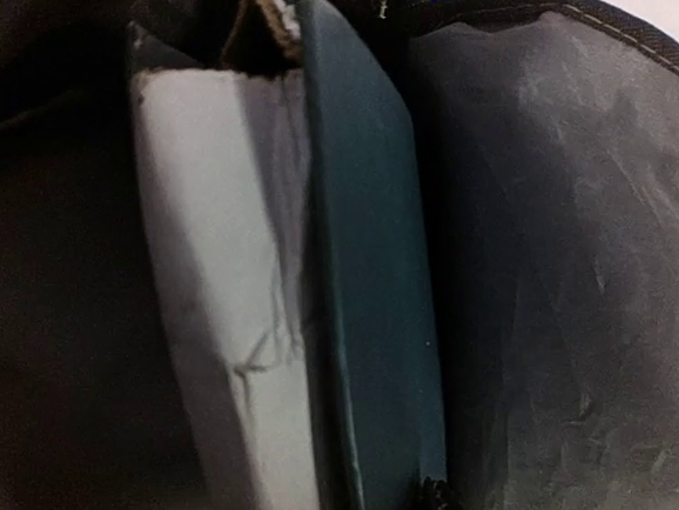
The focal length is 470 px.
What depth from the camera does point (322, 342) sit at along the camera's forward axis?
62 millimetres

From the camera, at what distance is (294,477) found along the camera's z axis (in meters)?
0.05

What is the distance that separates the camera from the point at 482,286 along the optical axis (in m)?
0.14

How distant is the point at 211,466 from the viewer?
0.170 feet

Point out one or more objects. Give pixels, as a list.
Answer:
- teal notebook (369,325)

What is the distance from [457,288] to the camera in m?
0.15

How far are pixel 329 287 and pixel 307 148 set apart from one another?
0.02 m

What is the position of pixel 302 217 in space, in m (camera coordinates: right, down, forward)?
(-0.005, -0.005, 0.061)

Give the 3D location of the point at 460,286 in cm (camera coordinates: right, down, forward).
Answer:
(3.9, 1.0, 14.8)

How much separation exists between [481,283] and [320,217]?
9.5 cm

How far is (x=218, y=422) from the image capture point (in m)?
0.05

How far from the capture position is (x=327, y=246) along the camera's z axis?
6.3 centimetres

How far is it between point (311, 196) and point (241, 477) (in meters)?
0.04

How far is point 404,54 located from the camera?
150mm
